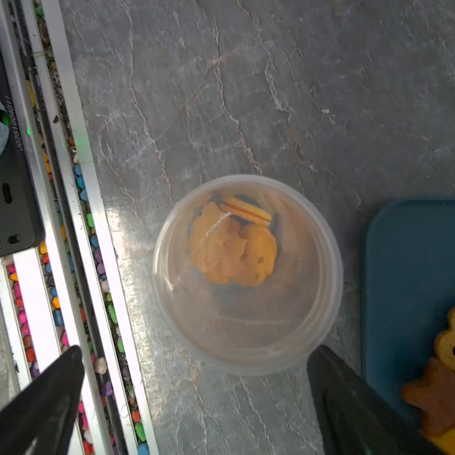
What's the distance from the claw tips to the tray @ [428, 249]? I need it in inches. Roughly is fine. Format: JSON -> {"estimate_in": 8}
